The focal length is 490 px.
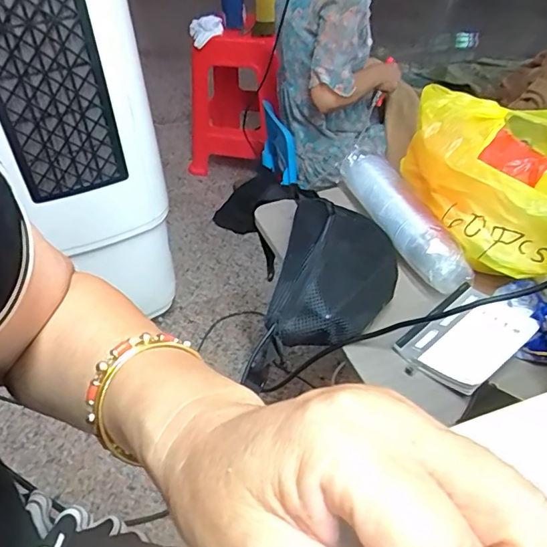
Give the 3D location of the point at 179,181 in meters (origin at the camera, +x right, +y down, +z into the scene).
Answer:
(-0.351, -0.344, 1.823)

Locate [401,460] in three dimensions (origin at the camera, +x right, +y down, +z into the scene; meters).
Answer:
(0.031, 0.046, 0.120)

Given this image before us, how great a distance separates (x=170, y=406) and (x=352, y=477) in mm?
93

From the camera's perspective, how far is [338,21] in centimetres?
101.7

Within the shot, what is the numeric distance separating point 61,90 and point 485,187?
684 millimetres

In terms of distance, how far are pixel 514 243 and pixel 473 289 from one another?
2.85 inches

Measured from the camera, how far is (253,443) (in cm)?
13.6

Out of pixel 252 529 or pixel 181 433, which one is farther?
pixel 181 433

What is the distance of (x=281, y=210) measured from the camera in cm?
77.2

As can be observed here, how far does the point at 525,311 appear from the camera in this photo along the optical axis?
563mm

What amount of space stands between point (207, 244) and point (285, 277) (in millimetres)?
1005

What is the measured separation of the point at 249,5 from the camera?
163.4 cm

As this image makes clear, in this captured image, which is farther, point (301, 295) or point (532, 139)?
point (532, 139)

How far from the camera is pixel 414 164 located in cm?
61.9

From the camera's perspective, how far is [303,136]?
4.114ft

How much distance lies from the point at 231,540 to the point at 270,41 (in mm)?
1529

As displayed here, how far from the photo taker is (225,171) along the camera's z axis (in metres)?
1.84

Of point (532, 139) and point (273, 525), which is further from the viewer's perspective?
point (532, 139)

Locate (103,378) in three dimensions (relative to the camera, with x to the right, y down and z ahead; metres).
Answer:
(-0.081, 0.050, 0.232)

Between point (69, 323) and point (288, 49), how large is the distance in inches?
41.53

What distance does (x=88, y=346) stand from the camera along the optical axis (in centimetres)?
24.7

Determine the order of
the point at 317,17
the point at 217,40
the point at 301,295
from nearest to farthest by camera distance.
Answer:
1. the point at 301,295
2. the point at 317,17
3. the point at 217,40

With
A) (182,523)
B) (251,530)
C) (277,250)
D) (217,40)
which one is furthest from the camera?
(217,40)
